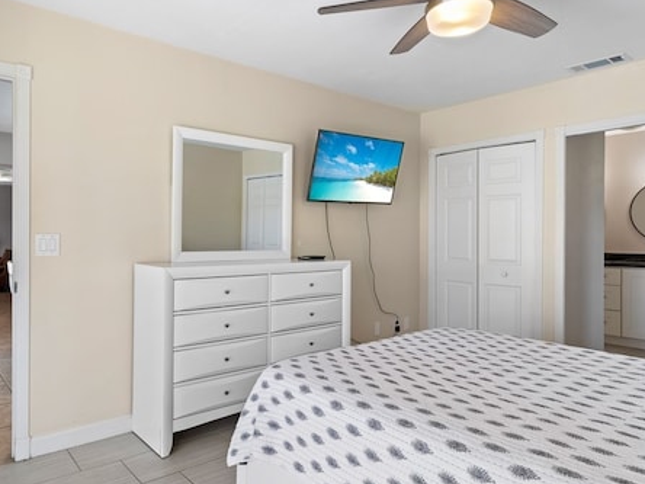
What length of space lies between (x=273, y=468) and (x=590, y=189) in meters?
4.07

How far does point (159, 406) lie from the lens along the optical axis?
2.45 m

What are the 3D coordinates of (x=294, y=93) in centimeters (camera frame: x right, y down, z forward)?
(-24, -118, 375)

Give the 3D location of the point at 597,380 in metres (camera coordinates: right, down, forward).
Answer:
(1.07, 0.55, 1.95)

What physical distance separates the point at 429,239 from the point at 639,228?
9.58ft

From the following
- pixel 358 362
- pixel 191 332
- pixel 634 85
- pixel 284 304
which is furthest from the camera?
pixel 634 85

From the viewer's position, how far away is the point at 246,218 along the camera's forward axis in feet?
11.1

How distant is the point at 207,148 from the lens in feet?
10.4

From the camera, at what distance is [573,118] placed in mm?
3963

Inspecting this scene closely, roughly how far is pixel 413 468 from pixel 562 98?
142 inches

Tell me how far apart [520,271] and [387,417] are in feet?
10.5

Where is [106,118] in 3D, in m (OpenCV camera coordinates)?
(-1.31, -0.75, 2.69)

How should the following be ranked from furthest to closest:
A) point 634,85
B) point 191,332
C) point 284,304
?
point 634,85, point 284,304, point 191,332

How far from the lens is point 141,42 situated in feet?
9.38

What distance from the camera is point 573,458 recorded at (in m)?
1.23

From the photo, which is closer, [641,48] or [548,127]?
[641,48]

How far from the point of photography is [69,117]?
8.35 ft

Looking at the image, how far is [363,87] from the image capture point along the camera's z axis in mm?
4012

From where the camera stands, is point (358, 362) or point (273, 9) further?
point (273, 9)

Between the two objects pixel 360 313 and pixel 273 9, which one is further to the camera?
pixel 360 313

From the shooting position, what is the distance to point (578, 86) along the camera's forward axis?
393 cm

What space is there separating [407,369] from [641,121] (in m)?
2.92

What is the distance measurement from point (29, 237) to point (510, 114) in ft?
12.9
